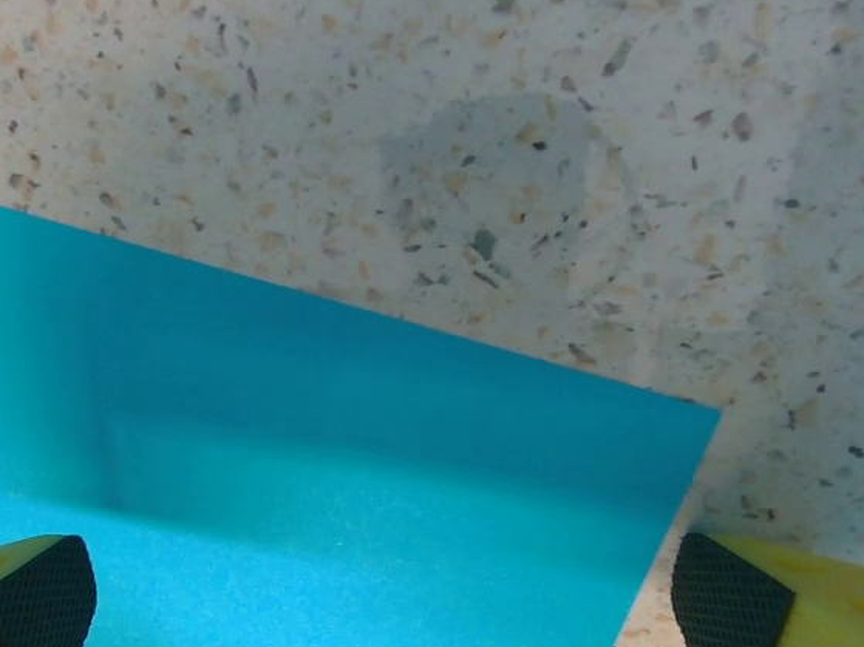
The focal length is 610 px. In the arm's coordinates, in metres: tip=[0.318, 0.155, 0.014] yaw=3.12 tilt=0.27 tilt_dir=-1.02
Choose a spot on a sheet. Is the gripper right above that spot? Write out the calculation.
Sheet: at (340, 474)
Spot straight below the gripper: (387, 541)
Error right in the image ≈ -0.007 m
Error up in the image ≈ 0.012 m
Image right, in the arm's axes = (cos(yaw), sin(yaw)) = (cos(3.12), sin(3.12)) = (-1.000, 0.022)
Image up, in the arm's axes = (-sin(yaw), cos(yaw)) = (-0.022, -1.000)
Move = error right · image right + error up · image up = -0.007 · (-1.000, 0.022) + 0.012 · (-0.022, -1.000) = (0.007, -0.012) m
New position = tip + move = (0.318, 0.155) + (0.007, -0.012) = (0.325, 0.143) m
Distance to move = √(0.007² + (-0.012)²) = 0.014 m
Lined up (within 0.02 m)? 0.014 < 0.02, so yes
